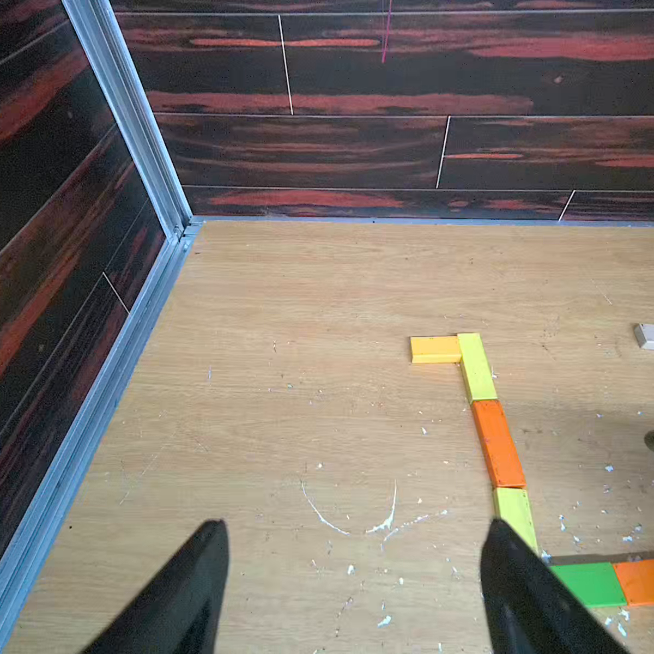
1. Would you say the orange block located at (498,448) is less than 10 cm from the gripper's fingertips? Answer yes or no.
No.
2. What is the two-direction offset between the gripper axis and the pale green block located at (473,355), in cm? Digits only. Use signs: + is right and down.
[+15.4, +13.6]
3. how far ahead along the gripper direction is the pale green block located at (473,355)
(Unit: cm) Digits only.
32.0
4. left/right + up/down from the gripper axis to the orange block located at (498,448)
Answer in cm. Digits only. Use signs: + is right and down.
[+15.7, +18.2]
